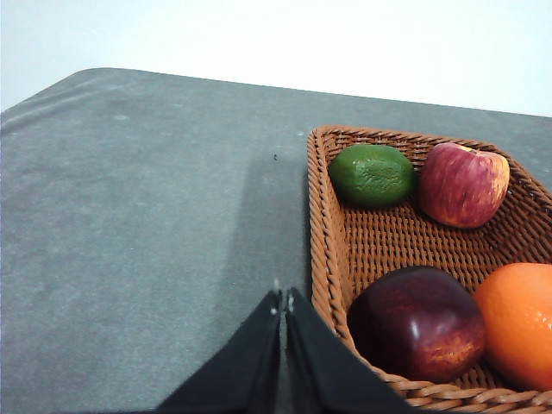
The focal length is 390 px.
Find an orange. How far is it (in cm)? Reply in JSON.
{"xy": [519, 321], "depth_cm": 20.4}
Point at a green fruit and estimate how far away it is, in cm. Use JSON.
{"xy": [373, 174], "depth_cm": 34.0}
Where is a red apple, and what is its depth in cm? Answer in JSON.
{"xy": [462, 184], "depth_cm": 32.1}
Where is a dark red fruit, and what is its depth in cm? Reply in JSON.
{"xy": [418, 323], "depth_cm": 19.0}
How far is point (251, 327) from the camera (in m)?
0.099
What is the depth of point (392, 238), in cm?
34.0
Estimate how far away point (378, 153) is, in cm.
34.8
